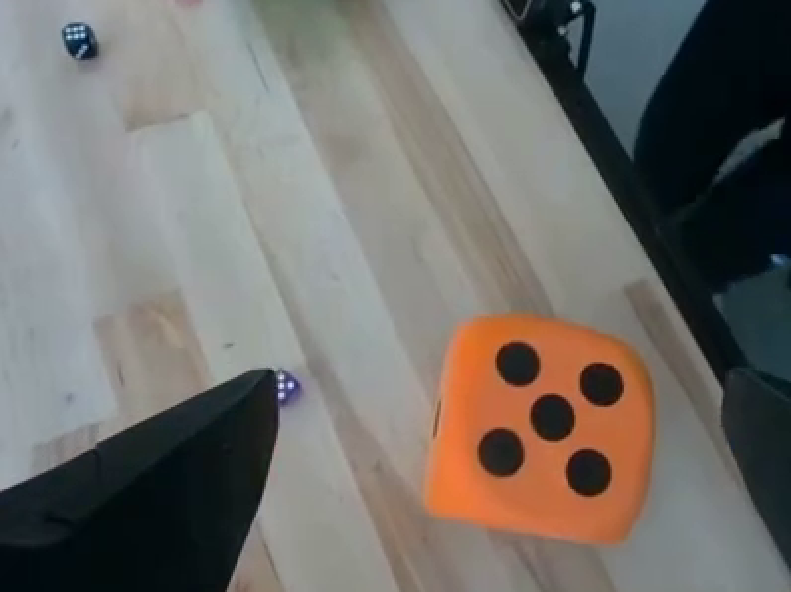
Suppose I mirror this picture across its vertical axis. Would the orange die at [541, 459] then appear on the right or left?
left
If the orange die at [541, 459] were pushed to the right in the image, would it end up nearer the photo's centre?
no
